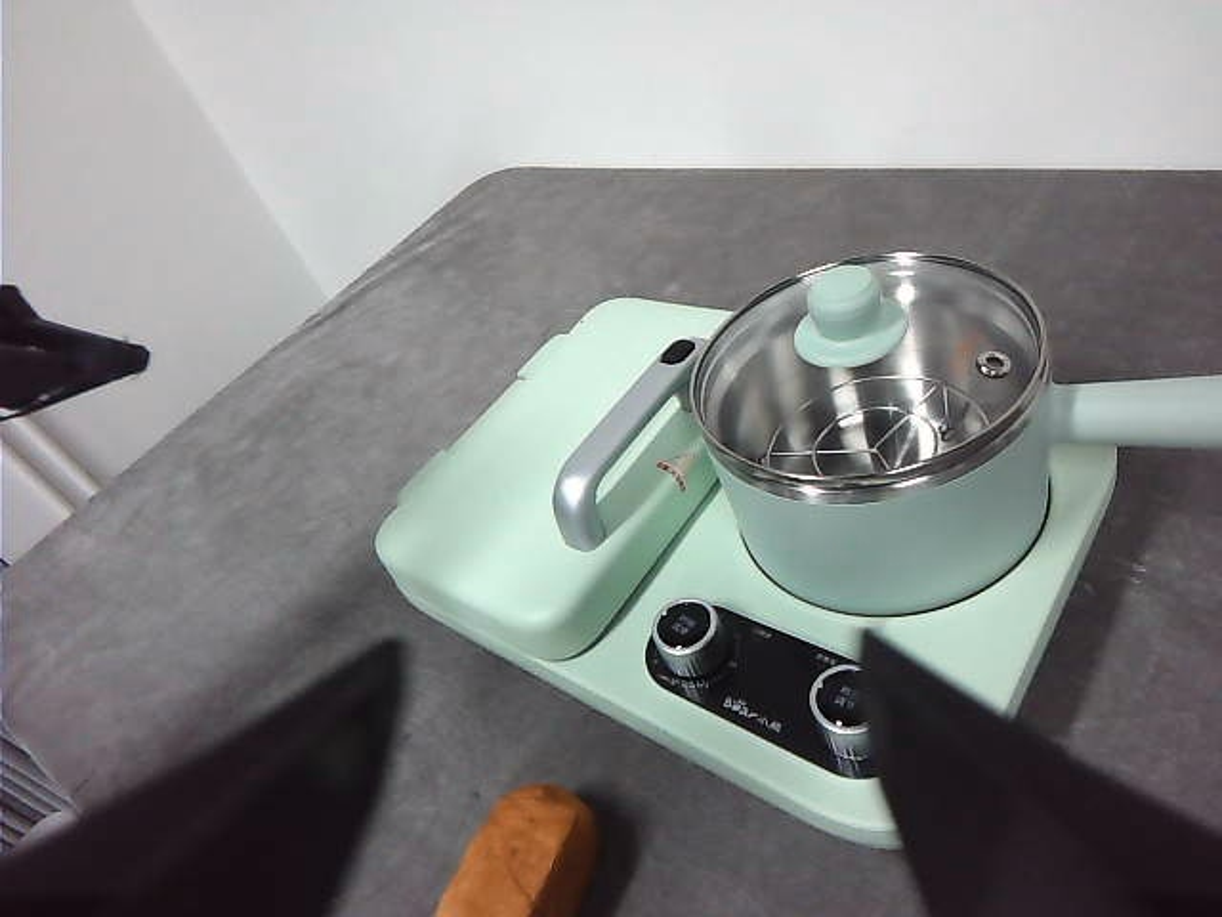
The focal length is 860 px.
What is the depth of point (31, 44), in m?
1.11
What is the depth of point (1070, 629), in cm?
42.4
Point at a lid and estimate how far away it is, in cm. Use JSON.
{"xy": [881, 373], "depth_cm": 37.9}
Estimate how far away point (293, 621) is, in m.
0.62
